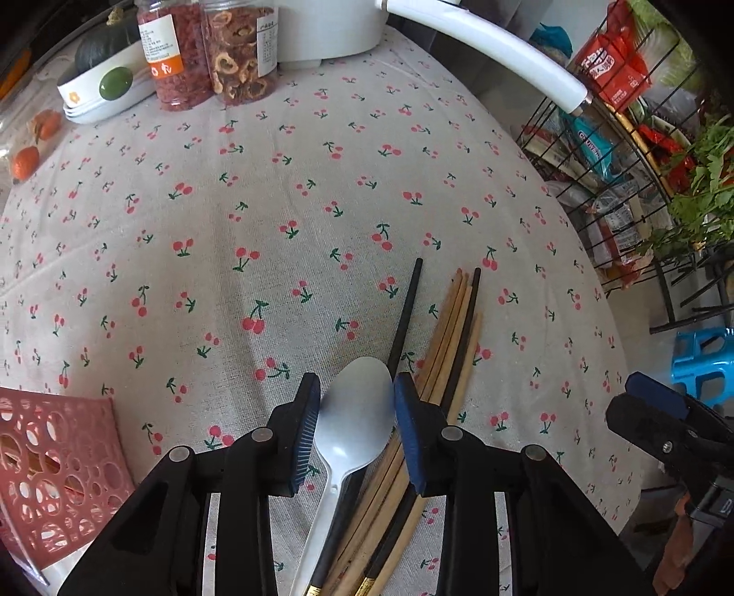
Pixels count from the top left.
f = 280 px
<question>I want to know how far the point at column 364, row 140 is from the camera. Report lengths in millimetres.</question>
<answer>about 186 millimetres</answer>
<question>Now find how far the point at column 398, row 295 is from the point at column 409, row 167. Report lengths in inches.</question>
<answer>about 4.0 inches</answer>
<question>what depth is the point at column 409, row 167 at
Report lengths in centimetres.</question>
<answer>about 18.6 centimetres</answer>
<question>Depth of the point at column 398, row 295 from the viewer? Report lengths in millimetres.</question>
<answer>about 157 millimetres</answer>
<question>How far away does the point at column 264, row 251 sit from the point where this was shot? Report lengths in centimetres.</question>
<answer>about 15.0 centimetres</answer>
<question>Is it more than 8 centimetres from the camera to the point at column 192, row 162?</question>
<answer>yes</answer>
